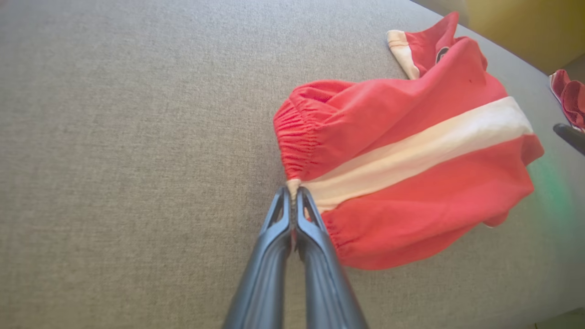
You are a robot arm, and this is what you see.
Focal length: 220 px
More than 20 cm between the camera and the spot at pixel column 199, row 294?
No
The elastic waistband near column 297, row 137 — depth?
Measured from the camera, the elastic waistband near column 297, row 137 is 10.6 cm away.
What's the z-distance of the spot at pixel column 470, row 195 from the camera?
The picture puts the spot at pixel column 470, row 195 at a depth of 13.9 cm.
